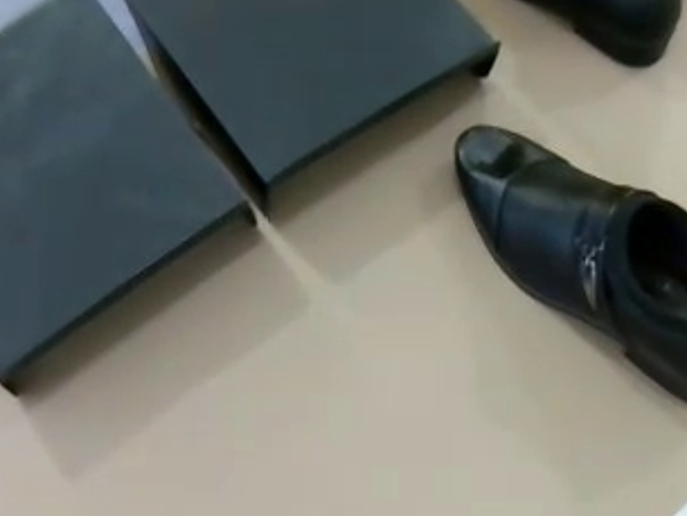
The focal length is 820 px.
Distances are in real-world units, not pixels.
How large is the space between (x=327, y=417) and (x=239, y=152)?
0.20m

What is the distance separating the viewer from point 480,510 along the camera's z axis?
506 millimetres

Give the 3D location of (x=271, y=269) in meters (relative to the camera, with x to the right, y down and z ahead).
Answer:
(-0.054, 0.008, 0.612)

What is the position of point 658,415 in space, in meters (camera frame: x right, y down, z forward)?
(0.215, 0.105, 0.523)

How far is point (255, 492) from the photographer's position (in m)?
0.53

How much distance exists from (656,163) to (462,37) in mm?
184

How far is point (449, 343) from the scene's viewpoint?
56.8 cm

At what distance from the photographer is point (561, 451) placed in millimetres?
519

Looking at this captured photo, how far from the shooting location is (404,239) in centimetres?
61.3

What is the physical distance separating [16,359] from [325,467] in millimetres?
224

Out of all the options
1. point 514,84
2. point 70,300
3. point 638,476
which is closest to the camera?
point 638,476

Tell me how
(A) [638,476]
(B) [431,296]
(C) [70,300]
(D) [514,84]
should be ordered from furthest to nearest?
1. (D) [514,84]
2. (B) [431,296]
3. (C) [70,300]
4. (A) [638,476]

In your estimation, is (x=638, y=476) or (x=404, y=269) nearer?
(x=638, y=476)

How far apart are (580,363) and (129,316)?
1.091ft

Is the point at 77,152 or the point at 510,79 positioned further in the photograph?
the point at 510,79

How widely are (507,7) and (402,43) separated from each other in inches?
6.47

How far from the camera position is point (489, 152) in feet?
1.97

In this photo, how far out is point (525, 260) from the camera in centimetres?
55.8

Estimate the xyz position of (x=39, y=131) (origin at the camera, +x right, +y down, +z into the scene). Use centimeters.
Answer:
(-22.6, -9.8, 58.2)

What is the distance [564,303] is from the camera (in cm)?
54.5

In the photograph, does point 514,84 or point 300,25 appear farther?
point 514,84

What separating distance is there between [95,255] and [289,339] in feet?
0.49

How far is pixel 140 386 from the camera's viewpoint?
1.895 feet
